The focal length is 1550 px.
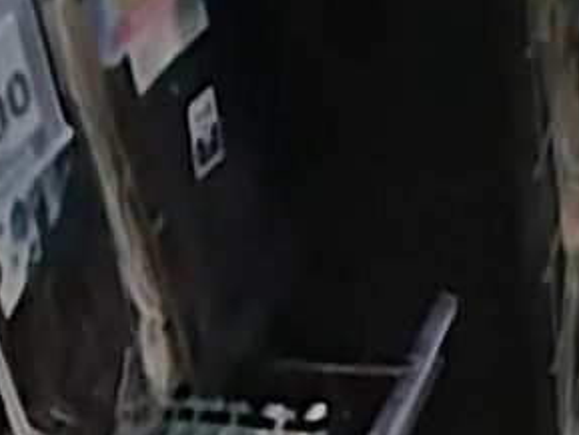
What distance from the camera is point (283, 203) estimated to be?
689 mm

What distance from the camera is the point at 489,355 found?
752 mm

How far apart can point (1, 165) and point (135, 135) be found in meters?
0.23

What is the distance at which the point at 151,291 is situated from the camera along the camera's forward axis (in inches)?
25.73

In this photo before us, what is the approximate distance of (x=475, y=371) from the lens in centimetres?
75.7

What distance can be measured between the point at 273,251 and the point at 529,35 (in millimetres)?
150

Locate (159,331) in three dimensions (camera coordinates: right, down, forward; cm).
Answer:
(-5.5, 4.8, 66.3)

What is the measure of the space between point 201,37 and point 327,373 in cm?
17.8

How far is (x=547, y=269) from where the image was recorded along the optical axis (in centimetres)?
71.8

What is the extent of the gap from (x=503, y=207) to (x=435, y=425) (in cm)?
14.1

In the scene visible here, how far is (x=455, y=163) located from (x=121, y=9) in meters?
0.27

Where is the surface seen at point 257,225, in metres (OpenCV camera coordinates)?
(-0.014, 0.004, 0.696)

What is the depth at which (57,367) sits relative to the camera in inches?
21.57

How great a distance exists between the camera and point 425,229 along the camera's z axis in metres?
0.70

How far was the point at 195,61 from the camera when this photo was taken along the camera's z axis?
2.131 feet

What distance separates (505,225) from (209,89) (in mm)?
152

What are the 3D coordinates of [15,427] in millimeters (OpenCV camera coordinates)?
(-94, 72, 544)

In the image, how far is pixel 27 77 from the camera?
388mm
